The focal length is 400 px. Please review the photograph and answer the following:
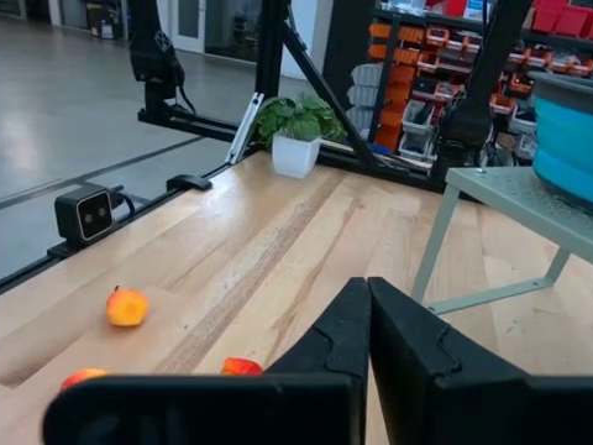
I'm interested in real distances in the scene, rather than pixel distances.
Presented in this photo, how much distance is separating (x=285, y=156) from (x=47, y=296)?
40.3 cm

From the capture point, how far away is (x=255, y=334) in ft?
1.10

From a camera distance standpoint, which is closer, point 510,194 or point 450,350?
point 450,350

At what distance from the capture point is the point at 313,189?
64.2 centimetres

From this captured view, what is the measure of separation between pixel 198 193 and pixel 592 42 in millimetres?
2157

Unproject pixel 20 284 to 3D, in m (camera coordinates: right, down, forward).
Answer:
(-0.236, 0.053, 0.356)

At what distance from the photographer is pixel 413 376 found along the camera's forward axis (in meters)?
0.06

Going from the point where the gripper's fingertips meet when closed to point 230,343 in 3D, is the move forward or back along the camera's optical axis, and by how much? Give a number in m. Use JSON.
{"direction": "forward", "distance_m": 0.215}

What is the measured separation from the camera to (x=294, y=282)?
0.41 meters

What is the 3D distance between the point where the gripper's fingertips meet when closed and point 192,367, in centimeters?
22.7

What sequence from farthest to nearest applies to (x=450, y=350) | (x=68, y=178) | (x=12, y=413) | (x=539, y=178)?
(x=68, y=178) > (x=539, y=178) > (x=12, y=413) > (x=450, y=350)

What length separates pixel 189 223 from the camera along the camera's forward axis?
49.4 centimetres

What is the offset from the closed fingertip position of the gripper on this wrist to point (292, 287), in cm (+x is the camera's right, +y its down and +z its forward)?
(-2.2, 4.5, 29.2)

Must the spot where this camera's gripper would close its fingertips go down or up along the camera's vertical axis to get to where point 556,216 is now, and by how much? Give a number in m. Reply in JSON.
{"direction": "up", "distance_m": 0.023}

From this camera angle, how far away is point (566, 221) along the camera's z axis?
0.810ft

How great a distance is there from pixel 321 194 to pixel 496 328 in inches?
13.06

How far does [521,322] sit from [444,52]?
225.4 centimetres

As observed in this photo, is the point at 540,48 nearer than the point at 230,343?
No

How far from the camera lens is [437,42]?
2256 millimetres

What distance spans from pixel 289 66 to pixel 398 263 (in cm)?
59.3

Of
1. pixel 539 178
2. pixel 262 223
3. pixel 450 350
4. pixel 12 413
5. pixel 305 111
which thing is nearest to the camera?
pixel 450 350

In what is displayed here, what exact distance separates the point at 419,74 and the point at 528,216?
94.89 inches

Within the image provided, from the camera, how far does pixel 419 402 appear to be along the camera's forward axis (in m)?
0.06

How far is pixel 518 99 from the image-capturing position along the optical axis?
2074 mm

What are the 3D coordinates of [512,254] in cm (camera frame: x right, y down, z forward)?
(30.0, 4.4, 53.2)

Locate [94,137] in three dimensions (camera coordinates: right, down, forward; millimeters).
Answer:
(-1495, -630, 3072)
